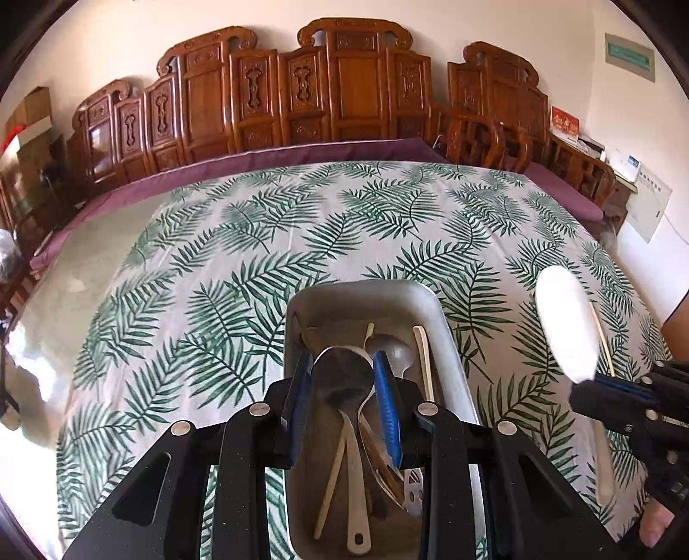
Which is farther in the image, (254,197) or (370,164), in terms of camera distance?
(370,164)

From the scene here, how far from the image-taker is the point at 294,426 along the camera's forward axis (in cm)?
7.5

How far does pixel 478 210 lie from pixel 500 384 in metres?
0.329

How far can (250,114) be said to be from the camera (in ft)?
3.009

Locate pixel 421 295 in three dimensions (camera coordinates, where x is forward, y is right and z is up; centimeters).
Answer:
(21.6, 6.5, -0.2)

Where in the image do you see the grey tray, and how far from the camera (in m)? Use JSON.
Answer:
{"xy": [439, 337], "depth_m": 0.200}

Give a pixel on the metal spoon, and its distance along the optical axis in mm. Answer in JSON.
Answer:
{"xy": [342, 379], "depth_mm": 204}

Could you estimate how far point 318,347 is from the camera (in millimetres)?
230

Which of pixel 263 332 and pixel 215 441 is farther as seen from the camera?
pixel 263 332

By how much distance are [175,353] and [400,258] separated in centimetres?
28.0

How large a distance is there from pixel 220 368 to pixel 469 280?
0.285 metres

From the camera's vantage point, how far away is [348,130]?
101.3cm

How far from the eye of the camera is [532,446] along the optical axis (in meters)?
0.053

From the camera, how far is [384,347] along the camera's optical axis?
226 millimetres

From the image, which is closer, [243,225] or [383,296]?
[383,296]

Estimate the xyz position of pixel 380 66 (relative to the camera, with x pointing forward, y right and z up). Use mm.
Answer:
(845, 160, 1004)

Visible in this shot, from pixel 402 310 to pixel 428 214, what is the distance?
0.730 feet

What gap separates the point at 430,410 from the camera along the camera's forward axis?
0.076 meters

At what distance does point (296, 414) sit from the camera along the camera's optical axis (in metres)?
0.080
